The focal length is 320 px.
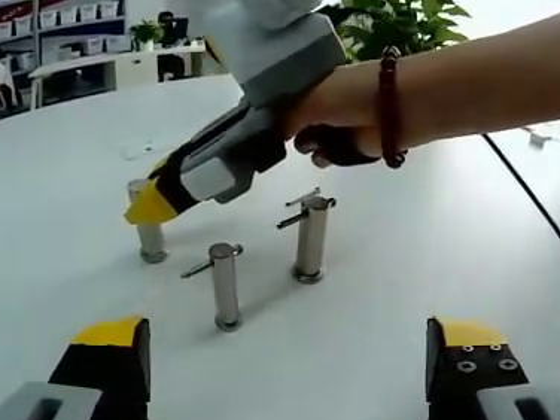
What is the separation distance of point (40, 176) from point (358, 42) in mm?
779

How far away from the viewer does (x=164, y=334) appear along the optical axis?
0.188 meters

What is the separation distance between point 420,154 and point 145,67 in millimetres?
2660

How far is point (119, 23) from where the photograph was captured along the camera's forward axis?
12.457 feet

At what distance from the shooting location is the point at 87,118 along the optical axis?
60.7 centimetres

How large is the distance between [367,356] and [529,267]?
0.212 meters

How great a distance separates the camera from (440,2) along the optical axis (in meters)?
0.603

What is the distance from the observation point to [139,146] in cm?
45.6

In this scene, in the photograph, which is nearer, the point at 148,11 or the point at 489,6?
the point at 489,6

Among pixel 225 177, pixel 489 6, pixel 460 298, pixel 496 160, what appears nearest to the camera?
pixel 225 177

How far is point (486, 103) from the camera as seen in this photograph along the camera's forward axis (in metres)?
0.142

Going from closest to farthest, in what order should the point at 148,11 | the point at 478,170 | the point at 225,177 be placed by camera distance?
the point at 225,177 → the point at 478,170 → the point at 148,11

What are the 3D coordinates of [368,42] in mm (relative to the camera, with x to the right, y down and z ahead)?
(228, -424, 702)

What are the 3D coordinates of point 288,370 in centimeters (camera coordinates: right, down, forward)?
(0.5, 9.7, 17.4)

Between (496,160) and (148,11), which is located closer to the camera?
(496,160)

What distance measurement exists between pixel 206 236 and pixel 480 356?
24.4 centimetres

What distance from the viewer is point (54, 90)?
9.185ft

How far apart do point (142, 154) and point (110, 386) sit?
1.375 ft

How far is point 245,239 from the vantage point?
0.282 m

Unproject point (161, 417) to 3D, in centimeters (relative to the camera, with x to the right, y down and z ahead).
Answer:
(-6.5, 11.6, 13.8)

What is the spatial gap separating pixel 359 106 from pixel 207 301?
6.51 inches

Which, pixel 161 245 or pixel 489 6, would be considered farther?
pixel 489 6

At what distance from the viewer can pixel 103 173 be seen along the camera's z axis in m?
0.376
